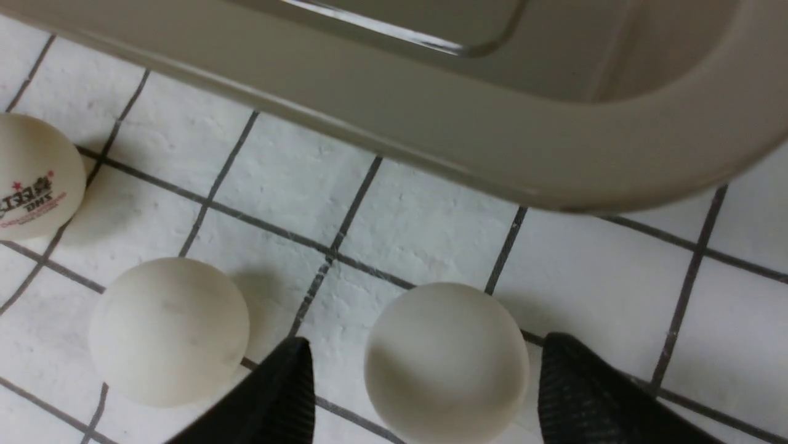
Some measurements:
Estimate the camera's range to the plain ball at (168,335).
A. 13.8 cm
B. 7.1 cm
A.
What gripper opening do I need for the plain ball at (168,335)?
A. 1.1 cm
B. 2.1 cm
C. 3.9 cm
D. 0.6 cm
C.
